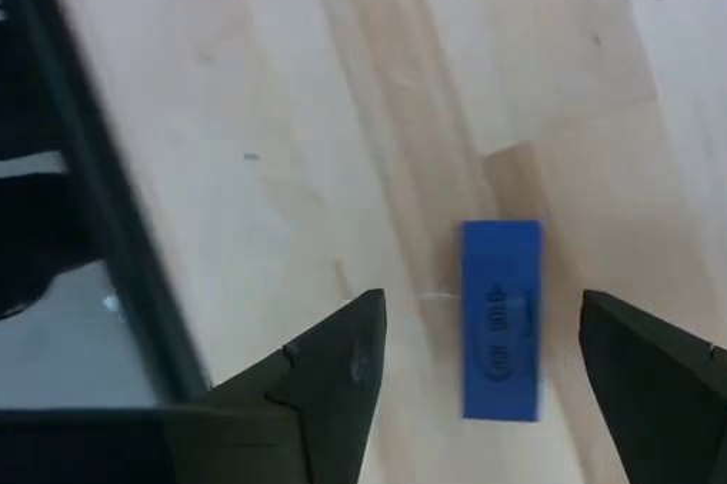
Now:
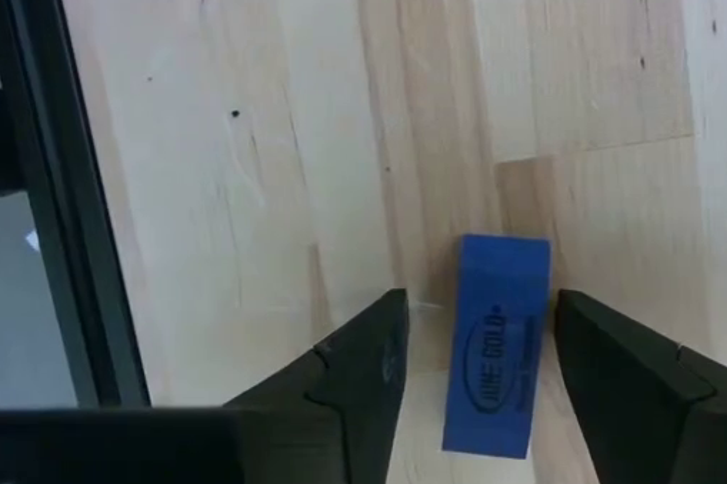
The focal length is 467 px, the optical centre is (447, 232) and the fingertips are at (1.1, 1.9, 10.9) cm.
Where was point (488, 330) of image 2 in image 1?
[491, 306]
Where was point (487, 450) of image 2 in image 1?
[503, 416]
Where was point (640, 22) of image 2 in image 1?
[588, 5]
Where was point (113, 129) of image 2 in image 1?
[155, 187]
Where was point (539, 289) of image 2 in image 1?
[533, 265]
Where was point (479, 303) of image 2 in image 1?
[481, 283]
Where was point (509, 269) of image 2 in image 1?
[505, 249]
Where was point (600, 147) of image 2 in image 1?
[573, 124]
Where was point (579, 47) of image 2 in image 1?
[536, 39]
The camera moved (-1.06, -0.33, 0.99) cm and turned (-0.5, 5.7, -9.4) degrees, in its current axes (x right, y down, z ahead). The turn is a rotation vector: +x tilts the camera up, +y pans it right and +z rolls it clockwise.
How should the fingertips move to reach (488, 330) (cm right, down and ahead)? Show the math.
Match in image 1: (491, 306)
Lens distortion: small
With the camera's turn undone = (491, 306) rotated by (0.5, -5.7, 9.4) degrees = (432, 304)
Disparity in x = 432 − 488 = -56 px
Pixels from centre = 432 − 447 = -15 px
Depth = (focal length × move right − pixels from centre × move ahead) / disparity = (467 × (-1.06) − (-15) × 0.99) / (-56) = (-495.02 − (-14.85)) / (-56) = -480.17 / (-56) = 8.6 cm
Right of the camera = (x − centre x) × depth / focal length = (488 − 447) × 8.6 / 467 = 0.8 cm
Down from the camera = (y − centre y) × depth / focal length = (330 − 232) × 8.6 / 467 = 1.8 cm
Offset = (right, down, depth) − fingertips = (0.8, 1.8, 8.6) − (1.1, 1.9, 10.9) = (-0.3, -0.1, -2.3) cm
Between the fingers? yes
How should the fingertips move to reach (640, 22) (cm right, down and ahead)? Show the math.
Match in image 1: (588, 5)
Lens distortion: small
With the camera's turn undone = (588, 5) rotated by (0.5, -5.7, 9.4) degrees = (574, 28)
Disparity in x = 574 − 640 = -66 px
Pixels from centre = 574 − 447 = 127 px
Depth = (focal length × move right − pixels from centre × move ahead) / disparity = (467 × (-1.06) − 127 × 0.99) / (-66) = (-495.02 − 125.73) / (-66) = -620.75 / (-66) = 9.4 cm
Right of the camera = (x − centre x) × depth / focal length = (640 − 447) × 9.4 / 467 = 3.9 cm
Down from the camera = (y − centre y) × depth / focal length = (22 − 232) × 9.4 / 467 = -4.2 cm
Offset = (right, down, depth) − fingertips = (3.9, -4.2, 9.4) − (1.1, 1.9, 10.9) = (2.8, -6.1, -1.5) cm
Between the fingers? no
